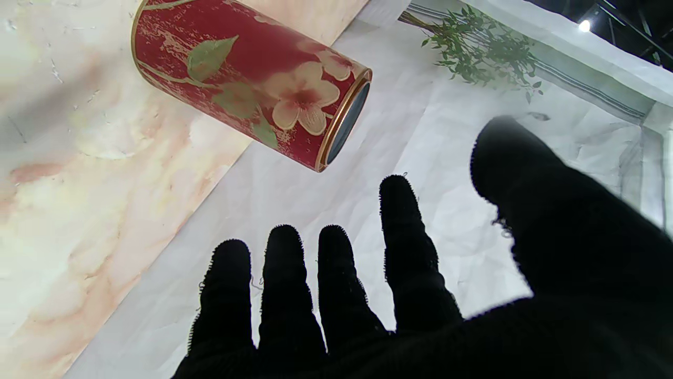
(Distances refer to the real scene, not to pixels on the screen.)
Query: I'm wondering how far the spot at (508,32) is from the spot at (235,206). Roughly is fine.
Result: About 84 centimeters
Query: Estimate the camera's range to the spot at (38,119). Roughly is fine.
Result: About 19 centimeters
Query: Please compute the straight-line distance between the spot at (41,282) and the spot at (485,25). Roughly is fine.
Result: About 101 centimeters
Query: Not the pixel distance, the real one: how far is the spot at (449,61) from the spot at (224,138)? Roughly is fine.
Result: About 57 centimeters
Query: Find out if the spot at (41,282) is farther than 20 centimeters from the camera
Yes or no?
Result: Yes
